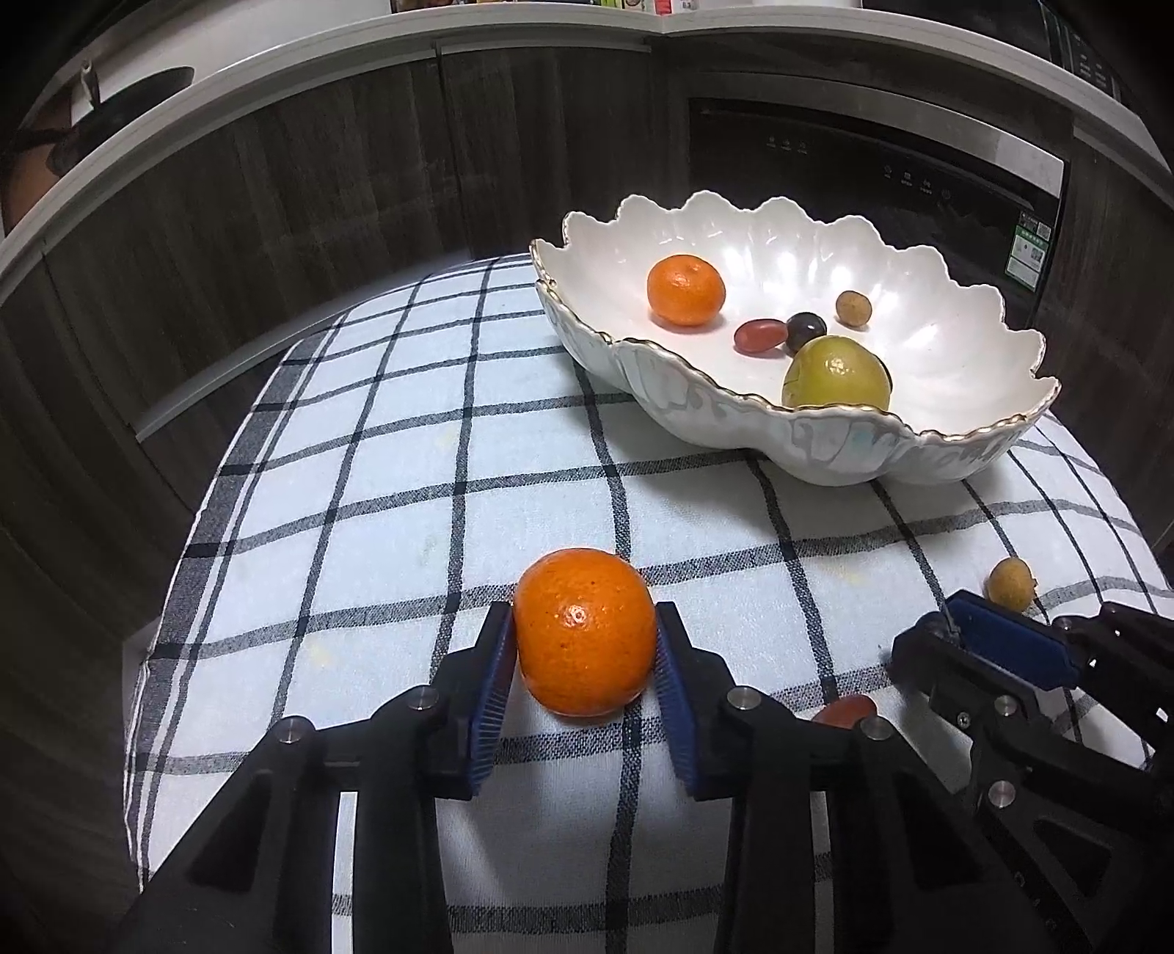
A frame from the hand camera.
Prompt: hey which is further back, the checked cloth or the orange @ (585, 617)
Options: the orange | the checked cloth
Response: the checked cloth

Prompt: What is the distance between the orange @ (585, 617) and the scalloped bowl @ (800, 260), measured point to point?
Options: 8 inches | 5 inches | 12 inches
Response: 12 inches

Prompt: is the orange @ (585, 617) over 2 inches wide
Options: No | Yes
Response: No

